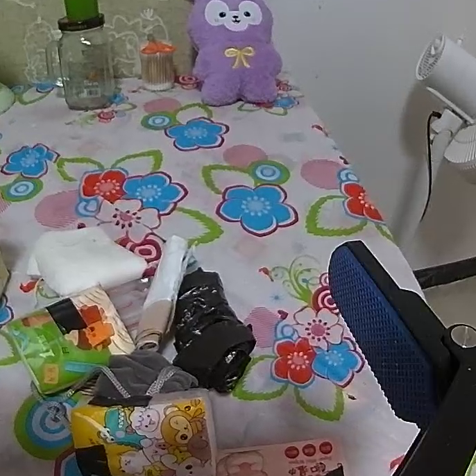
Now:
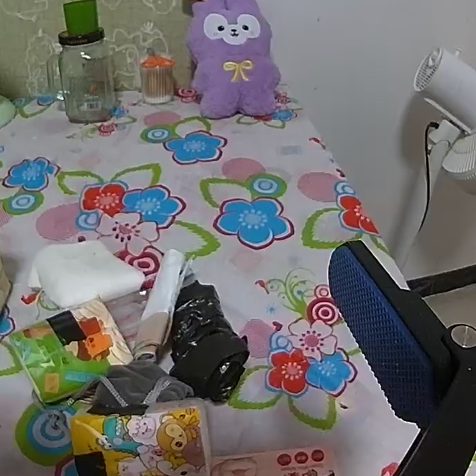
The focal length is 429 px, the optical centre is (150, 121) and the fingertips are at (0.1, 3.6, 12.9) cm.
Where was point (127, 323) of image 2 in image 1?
[129, 312]
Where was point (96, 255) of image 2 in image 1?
[96, 242]
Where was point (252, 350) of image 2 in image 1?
[257, 339]
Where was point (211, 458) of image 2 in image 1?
[216, 451]
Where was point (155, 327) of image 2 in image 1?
[158, 316]
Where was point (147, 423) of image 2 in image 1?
[150, 416]
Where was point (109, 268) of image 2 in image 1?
[110, 255]
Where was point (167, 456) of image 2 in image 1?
[172, 450]
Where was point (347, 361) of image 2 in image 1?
[355, 350]
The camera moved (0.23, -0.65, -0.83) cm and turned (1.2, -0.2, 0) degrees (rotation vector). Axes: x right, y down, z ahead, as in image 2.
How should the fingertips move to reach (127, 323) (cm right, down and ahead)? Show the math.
Same point in image 1: (129, 312)
Lens distortion: too large to triangulate
Depth ≈ 29.7 cm
Right of the camera ≈ -1.7 cm
Down from the camera ≈ 15.3 cm
Offset = (right, down, depth) - fingertips = (-1.7, 15.3, 29.7) - (0.1, 3.6, 12.9) = (-1.8, 11.7, 16.8) cm
Between the fingers? no
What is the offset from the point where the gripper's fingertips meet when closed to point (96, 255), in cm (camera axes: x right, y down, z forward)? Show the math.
Same point in image 1: (96, 242)
Lens distortion: small
With the camera's turn undone = (96, 242) rotated by (-1.2, 0.2, 0) degrees = (97, 252)
Shift in y = 252 - 255 = -3 px, too small to triangulate
Depth ≈ 35.7 cm
Right of the camera ≈ -4.7 cm
Down from the camera ≈ 11.6 cm
Offset = (right, down, depth) - fingertips = (-4.7, 11.6, 35.7) - (0.1, 3.6, 12.9) = (-4.8, 8.0, 22.8) cm
Between the fingers? no
